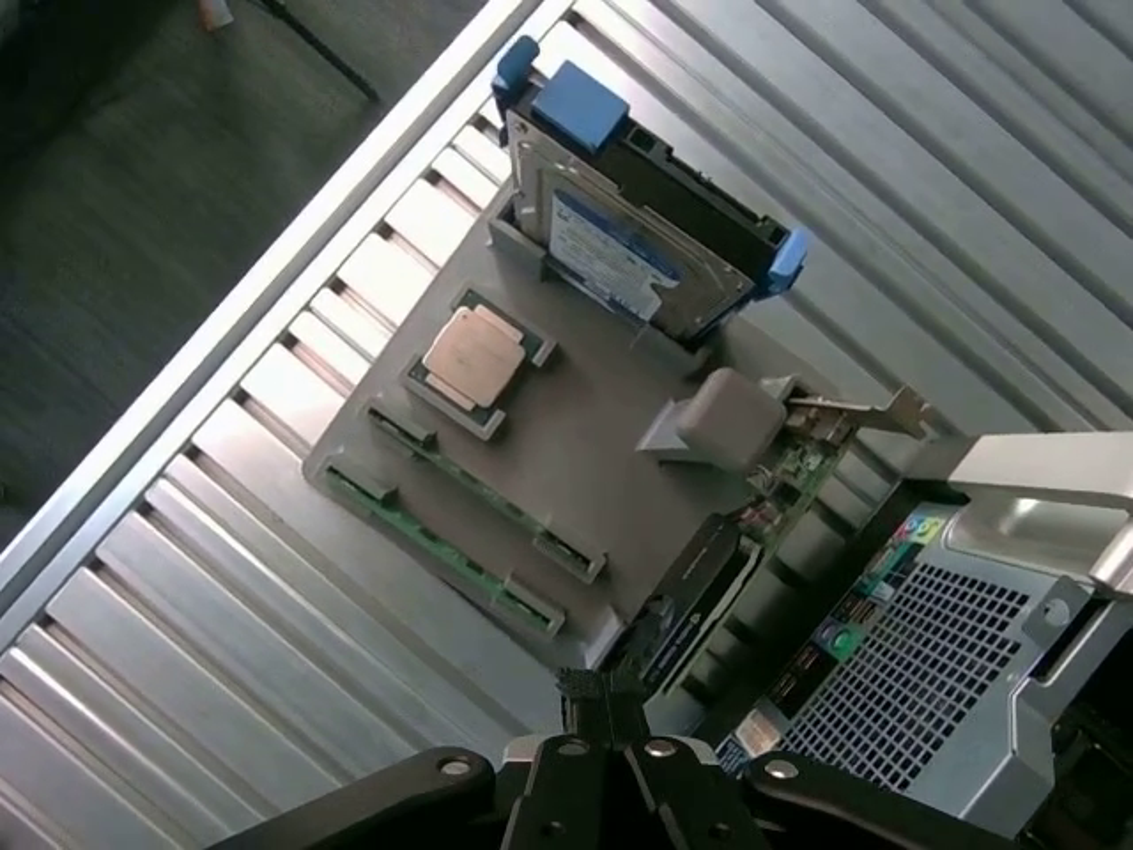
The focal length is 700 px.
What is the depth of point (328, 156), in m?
1.250
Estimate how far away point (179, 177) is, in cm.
123.9
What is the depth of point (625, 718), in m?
0.129
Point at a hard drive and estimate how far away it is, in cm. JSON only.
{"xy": [631, 225], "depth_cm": 24.8}
